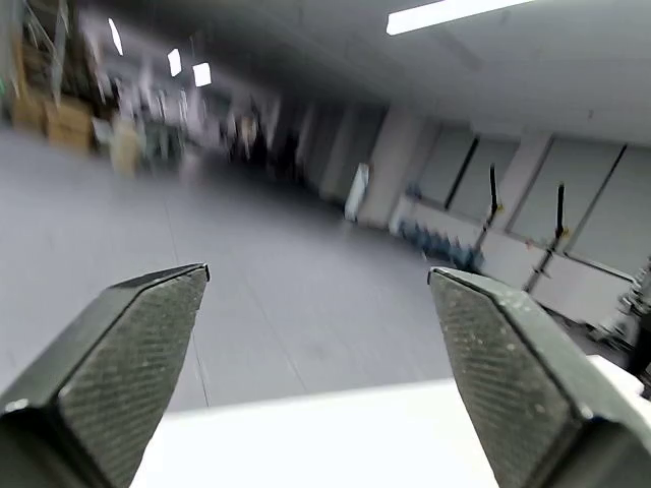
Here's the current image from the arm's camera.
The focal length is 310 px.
Judge whether the spot at <464, 340> lies more than 4 inches away from the camera.
1) No
2) Yes
1
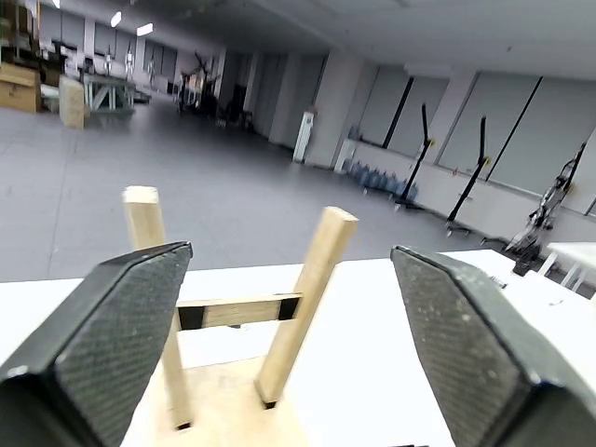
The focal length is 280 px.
Judge whether the spot at <247, 370> lies more than 30 inches away from the camera.
1) No
2) Yes
1
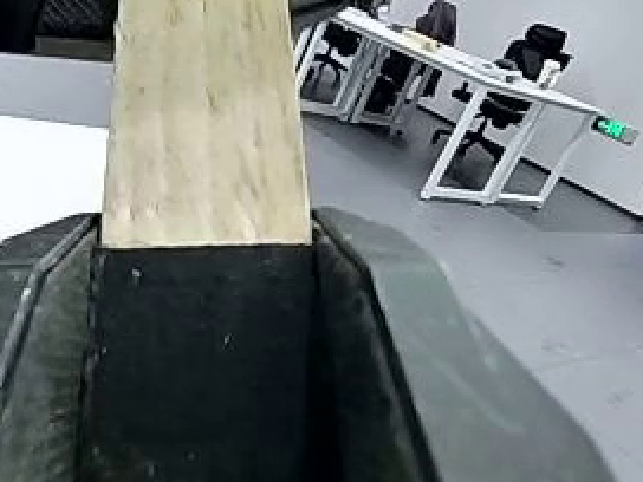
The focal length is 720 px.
Judge whether the spot at <166, 62> lies more than 1.6 inches away from the camera.
1) No
2) Yes
2
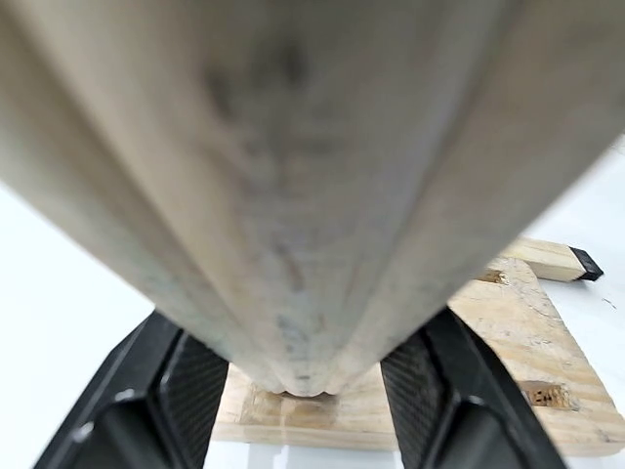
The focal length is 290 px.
Judge whether the spot at <298, 353> lies more than 5 inches away from the camera.
1) No
2) Yes
1
